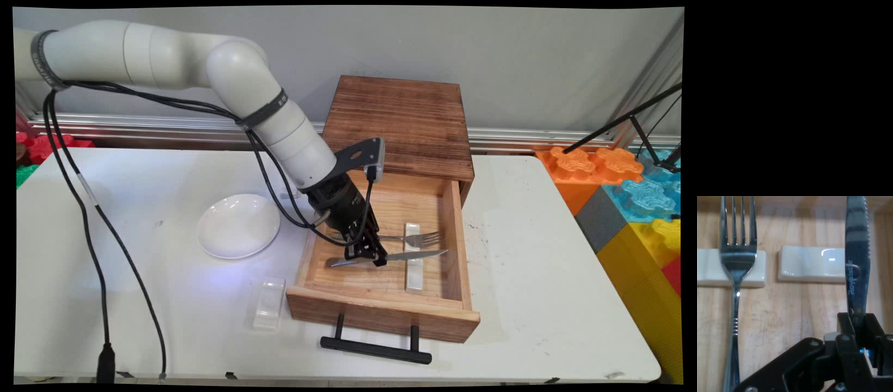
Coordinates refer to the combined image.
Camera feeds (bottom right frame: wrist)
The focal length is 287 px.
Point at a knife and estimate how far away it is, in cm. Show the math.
Position in the image: (858, 259)
Edges: (845, 250), (869, 250)
Apparent size = 869 - 845 = 24 px
Physical size ≈ 1.5 cm
Distance from the camera = focal length * physical size / apparent size = 287 * 1.5 / 24 = 17.9 cm
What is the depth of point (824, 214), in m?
0.304
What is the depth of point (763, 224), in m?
0.291
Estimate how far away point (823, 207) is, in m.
0.301
